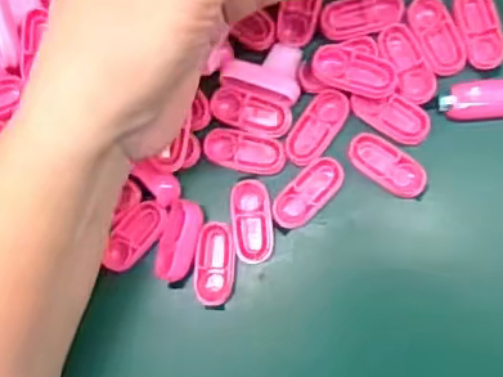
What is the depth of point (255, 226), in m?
0.301
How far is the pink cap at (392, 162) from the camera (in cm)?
29.9
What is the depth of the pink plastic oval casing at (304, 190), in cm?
30.3
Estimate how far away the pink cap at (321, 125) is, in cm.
30.3
